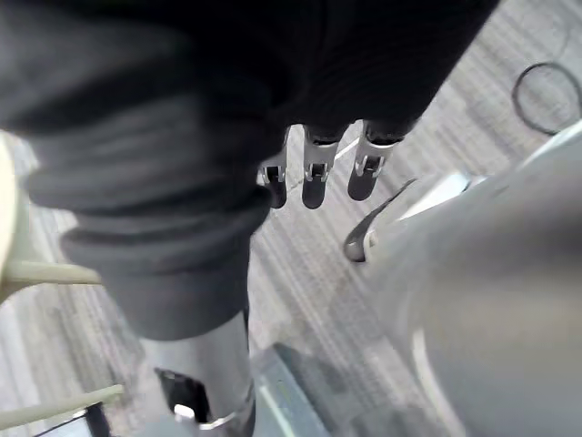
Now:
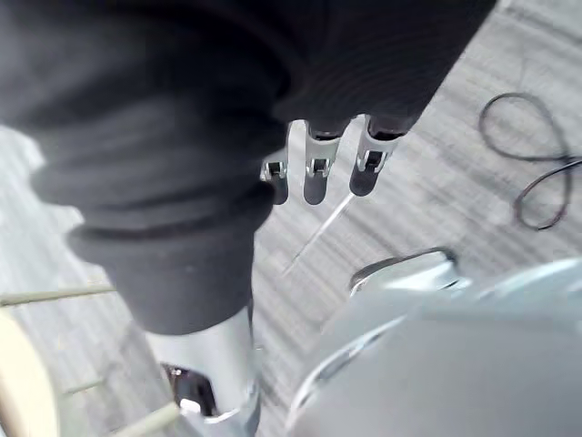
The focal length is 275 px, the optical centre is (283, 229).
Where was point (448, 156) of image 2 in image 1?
[476, 112]
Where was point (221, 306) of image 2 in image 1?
on the gripper
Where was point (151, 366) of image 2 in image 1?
hidden
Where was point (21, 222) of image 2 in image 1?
hidden
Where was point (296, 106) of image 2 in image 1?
on the gripper
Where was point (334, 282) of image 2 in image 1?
[332, 216]
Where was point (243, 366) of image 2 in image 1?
on the gripper
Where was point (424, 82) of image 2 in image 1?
on the gripper
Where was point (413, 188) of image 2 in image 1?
[434, 137]
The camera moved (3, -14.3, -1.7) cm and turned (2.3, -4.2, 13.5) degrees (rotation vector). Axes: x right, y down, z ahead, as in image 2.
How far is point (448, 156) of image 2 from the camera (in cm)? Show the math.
Match in image 1: (476, 112)
Lens distortion: small
Corrected for the turn = (476, 112) rotated by (-2.3, 4.2, -13.5) degrees = (470, 74)
Disparity in y = 74 - 156 = -82 px
Pixels from centre = 74 - 229 = -155 px
Depth = (focal length × move down - pixels from centre × move ahead) / disparity = (275 × (-14.3) - (-155) × (-1.7)) / (-82) = (-3932.5 - 263.5) / (-82) = -4196 / (-82) = 51.2 cm
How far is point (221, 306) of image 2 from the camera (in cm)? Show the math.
Match in image 1: it moves with the camera, so can't triangulate
Estimated depth ≈ 6.5 cm
